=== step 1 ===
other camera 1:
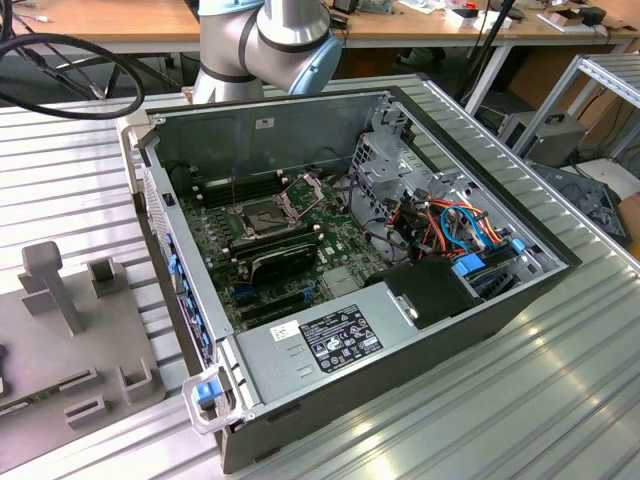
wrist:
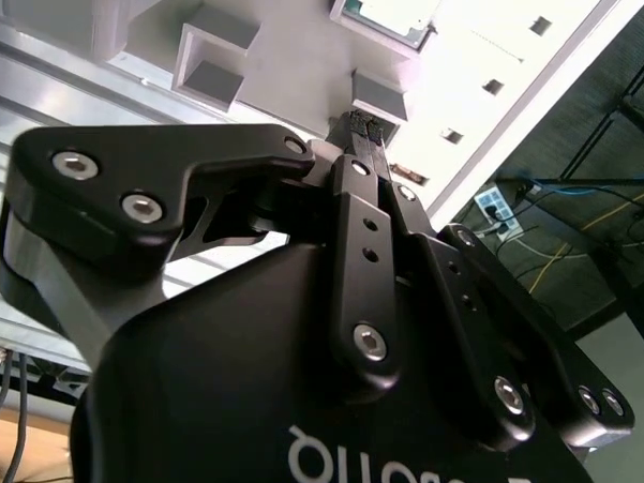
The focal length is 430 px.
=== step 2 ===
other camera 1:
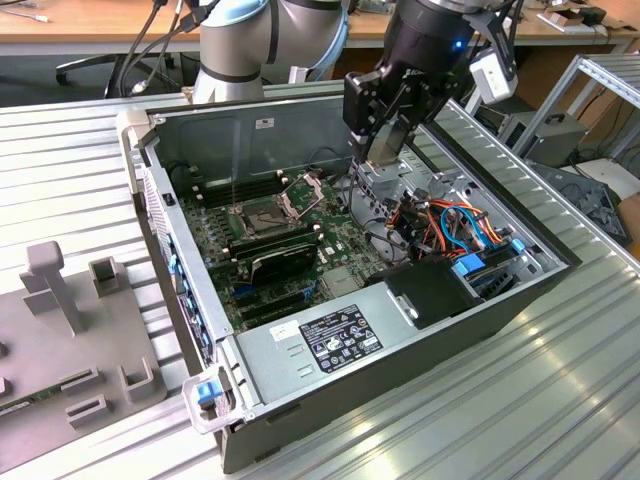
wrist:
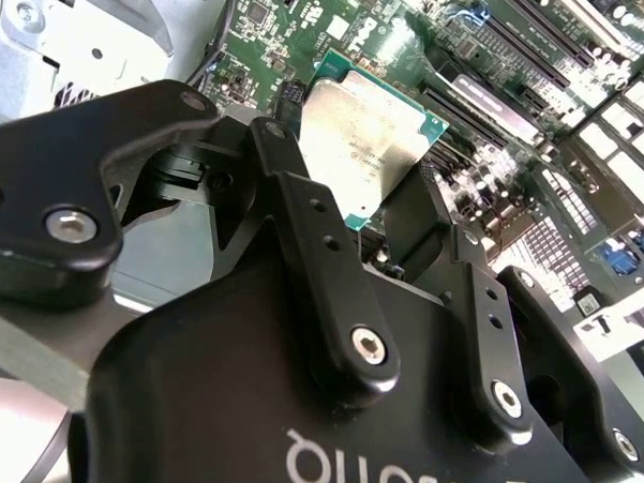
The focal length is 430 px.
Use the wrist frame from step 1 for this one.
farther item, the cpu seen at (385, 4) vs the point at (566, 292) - the point at (566, 292)
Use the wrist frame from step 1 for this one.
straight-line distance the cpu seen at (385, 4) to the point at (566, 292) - 1602mm
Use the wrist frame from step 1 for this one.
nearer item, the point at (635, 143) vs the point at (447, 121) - the point at (447, 121)
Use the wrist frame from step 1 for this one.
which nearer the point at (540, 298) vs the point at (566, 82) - the point at (566, 82)
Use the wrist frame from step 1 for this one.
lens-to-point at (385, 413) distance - 72mm
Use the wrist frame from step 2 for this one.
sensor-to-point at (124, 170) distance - 84mm
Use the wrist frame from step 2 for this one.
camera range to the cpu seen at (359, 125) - 156mm
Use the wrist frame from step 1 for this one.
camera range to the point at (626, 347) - 1478mm
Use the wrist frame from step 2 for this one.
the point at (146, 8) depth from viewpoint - 251mm
